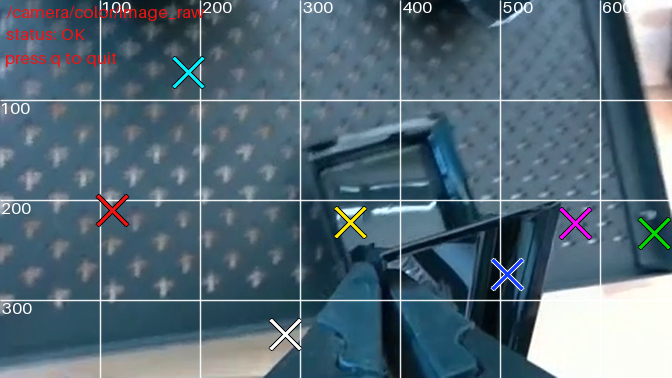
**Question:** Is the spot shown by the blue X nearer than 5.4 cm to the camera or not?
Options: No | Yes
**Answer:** No

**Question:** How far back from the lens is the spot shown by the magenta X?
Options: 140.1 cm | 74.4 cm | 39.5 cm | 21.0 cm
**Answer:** 21.0 cm

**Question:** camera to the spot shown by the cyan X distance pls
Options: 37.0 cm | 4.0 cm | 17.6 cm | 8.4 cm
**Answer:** 17.6 cm

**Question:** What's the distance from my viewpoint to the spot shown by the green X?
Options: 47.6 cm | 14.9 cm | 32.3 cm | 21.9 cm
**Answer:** 21.9 cm

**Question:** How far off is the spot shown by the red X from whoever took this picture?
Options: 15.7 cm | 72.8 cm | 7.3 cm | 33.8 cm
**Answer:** 15.7 cm

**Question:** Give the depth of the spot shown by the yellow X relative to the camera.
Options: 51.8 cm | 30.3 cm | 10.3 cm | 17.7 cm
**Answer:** 17.7 cm

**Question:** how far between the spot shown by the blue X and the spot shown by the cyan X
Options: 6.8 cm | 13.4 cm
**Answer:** 13.4 cm

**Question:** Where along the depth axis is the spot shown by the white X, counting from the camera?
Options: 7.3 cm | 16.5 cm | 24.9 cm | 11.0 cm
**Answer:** 16.5 cm

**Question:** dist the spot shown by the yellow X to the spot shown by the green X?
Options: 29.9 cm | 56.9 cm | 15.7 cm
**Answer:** 15.7 cm

